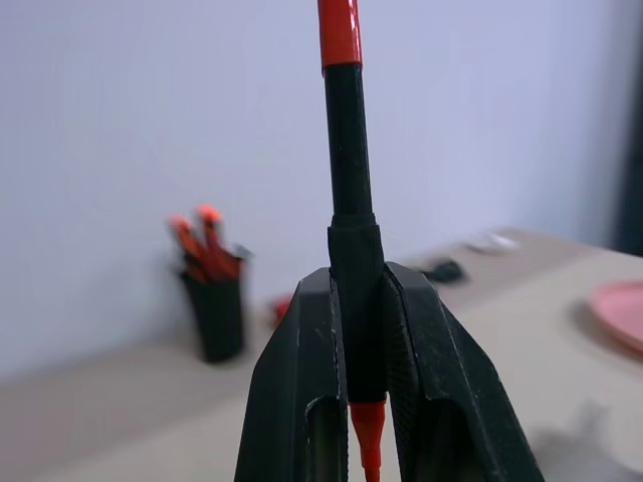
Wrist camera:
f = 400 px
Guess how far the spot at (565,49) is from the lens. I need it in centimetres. about 82.4 centimetres
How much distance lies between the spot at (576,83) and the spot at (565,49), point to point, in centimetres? about 8.7 centimetres
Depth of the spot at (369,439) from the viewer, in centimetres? about 9.7 centimetres
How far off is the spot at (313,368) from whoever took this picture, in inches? about 2.5 inches
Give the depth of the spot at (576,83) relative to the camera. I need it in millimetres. about 867 millimetres
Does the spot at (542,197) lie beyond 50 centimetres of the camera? yes
